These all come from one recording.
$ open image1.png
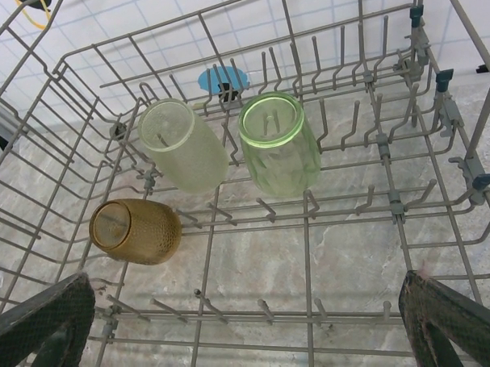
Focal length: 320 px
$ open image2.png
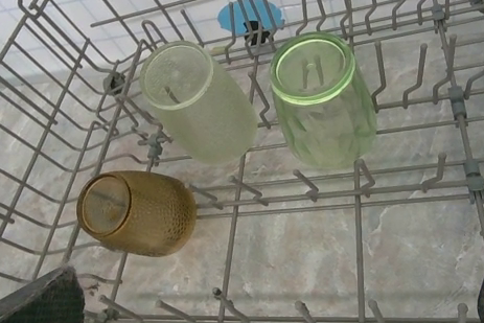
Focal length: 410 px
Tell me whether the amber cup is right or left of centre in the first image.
left

